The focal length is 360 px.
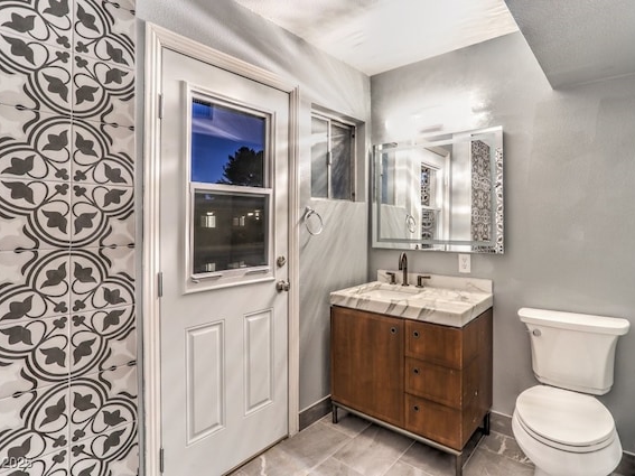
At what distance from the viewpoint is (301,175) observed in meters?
2.19

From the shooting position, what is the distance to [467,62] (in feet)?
7.43

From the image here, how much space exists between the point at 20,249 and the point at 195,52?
1074mm

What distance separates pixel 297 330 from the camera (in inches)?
85.5

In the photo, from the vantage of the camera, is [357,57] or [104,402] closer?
[104,402]

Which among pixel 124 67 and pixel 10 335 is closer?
pixel 10 335

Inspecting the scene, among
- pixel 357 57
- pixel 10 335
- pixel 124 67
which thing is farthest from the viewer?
pixel 357 57

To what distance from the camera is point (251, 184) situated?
193 centimetres

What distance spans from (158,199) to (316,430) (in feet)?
5.43

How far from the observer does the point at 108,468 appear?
4.67 feet

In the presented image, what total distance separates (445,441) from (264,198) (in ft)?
5.17

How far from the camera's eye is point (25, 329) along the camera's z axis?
1.22 m

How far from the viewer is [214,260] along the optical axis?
70.3 inches

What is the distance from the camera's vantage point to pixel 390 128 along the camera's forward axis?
2.64 metres

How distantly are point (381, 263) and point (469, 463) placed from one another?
4.34ft

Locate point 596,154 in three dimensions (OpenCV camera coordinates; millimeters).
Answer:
(1457, -439, 1850)

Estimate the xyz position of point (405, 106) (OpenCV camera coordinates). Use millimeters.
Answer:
(629, -930, 2550)

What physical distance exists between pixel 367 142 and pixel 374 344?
1.47m

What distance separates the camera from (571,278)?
1.92 m

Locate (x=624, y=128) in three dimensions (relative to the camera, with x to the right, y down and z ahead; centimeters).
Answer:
(154, -55, 178)

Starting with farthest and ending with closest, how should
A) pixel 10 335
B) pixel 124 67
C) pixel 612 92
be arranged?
1. pixel 612 92
2. pixel 124 67
3. pixel 10 335

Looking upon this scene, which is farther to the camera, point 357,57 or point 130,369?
point 357,57

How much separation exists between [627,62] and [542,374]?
158 centimetres
